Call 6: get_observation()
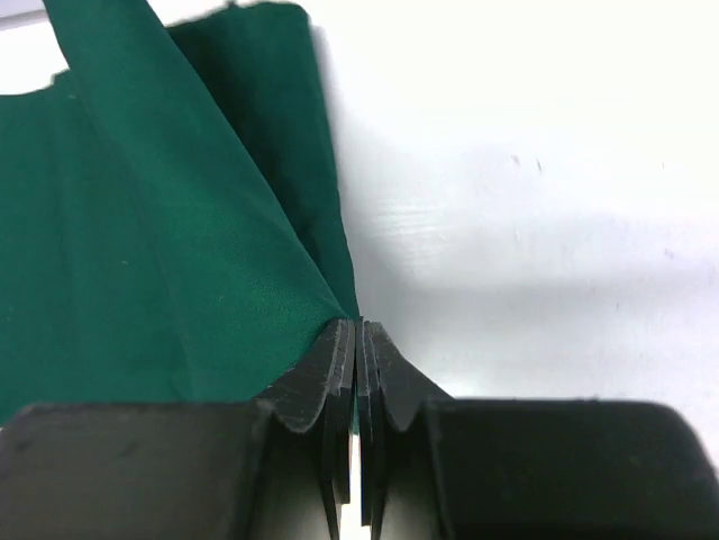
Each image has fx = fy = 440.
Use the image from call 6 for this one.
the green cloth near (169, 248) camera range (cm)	24
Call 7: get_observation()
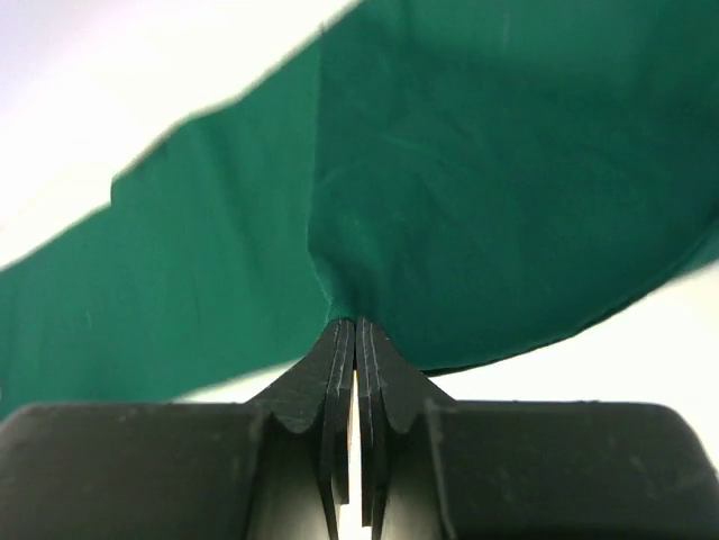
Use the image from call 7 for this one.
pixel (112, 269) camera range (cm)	56
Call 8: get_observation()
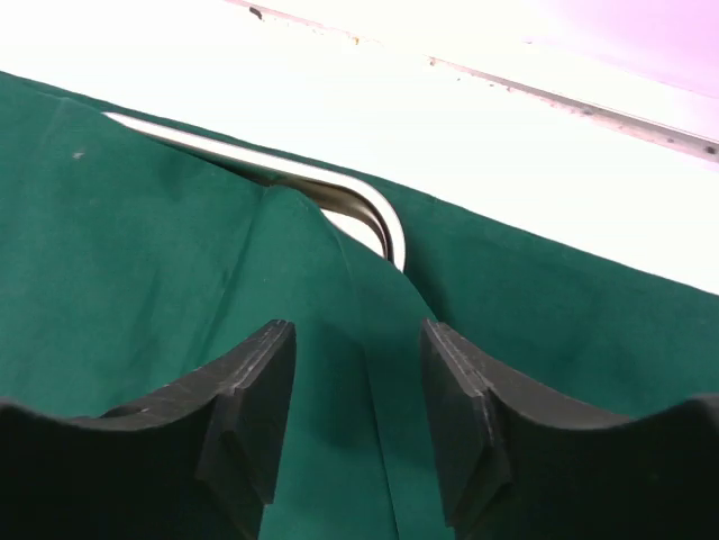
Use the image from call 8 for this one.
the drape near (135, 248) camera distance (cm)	19
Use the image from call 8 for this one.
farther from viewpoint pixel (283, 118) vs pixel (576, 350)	pixel (283, 118)
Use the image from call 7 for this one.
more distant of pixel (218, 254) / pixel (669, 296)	pixel (218, 254)
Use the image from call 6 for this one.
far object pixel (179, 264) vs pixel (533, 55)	pixel (533, 55)
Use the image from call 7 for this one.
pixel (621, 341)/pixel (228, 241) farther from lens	pixel (228, 241)
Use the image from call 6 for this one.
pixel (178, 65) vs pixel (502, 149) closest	pixel (178, 65)
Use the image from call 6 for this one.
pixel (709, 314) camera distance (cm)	29
